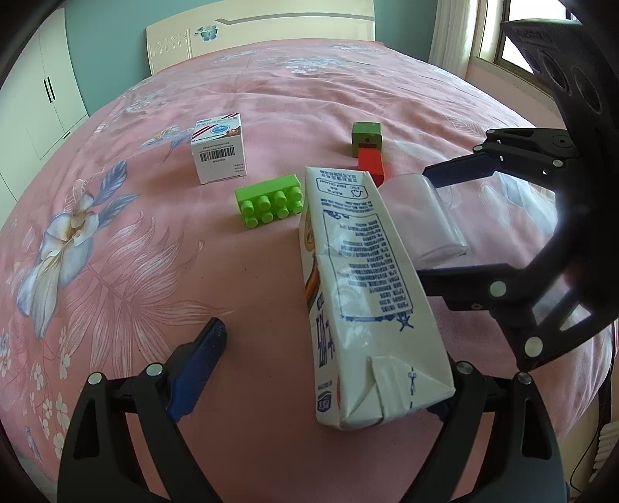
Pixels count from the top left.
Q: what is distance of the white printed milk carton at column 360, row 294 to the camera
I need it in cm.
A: 7.8 cm
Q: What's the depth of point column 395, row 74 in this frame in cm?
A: 47.2 cm
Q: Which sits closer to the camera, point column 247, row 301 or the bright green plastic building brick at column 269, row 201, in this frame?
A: point column 247, row 301
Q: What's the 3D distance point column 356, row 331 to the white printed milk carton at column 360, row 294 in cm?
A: 1.4 cm
